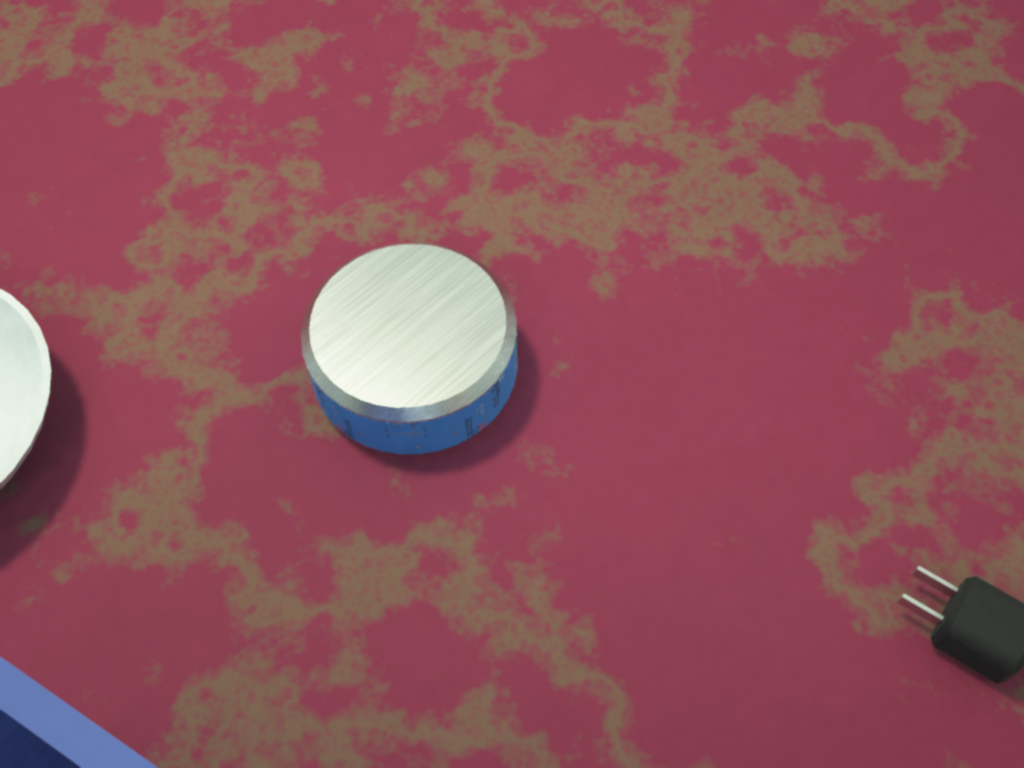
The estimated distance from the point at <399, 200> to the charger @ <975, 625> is thirty centimetres.
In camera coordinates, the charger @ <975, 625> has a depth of thirty-eight centimetres.
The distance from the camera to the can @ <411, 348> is forty-three centimetres.
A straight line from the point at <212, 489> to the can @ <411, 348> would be ten centimetres long.
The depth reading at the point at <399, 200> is fifty-one centimetres.
